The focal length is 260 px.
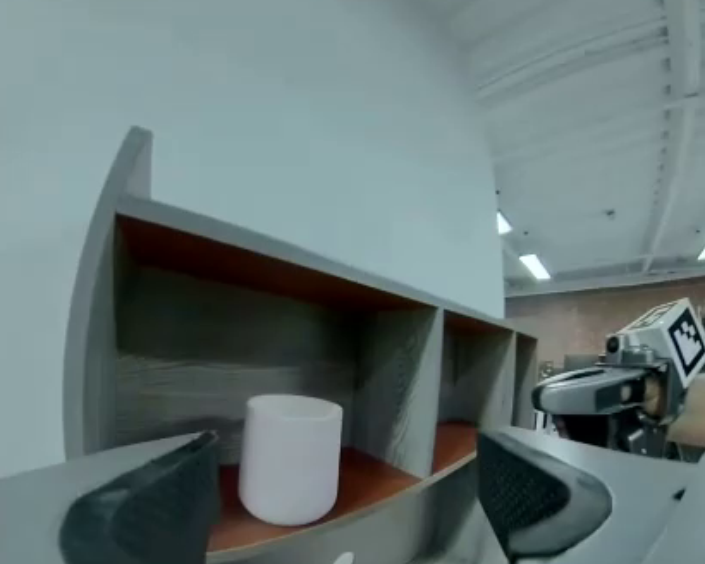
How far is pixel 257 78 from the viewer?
0.33 meters

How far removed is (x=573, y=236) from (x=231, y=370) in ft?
14.53

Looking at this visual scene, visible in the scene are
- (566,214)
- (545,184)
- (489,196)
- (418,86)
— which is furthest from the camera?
(566,214)

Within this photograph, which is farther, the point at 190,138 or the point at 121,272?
the point at 190,138

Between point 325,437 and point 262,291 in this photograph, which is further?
point 262,291

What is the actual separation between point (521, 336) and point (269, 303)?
0.60m

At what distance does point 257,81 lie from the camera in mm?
327

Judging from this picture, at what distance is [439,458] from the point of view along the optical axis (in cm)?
30.9

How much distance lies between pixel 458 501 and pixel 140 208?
75.3 centimetres

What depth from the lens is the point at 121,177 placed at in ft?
0.36

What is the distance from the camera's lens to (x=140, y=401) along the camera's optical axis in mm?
188

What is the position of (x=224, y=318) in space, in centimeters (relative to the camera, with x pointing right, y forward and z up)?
(-13.9, 26.1, -3.9)

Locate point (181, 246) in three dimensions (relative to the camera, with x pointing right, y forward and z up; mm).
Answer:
(-118, 160, 26)

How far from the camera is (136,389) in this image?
189 millimetres

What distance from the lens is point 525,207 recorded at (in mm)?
2742

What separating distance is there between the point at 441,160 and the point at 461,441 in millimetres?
664

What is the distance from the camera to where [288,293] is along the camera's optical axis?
0.945 feet
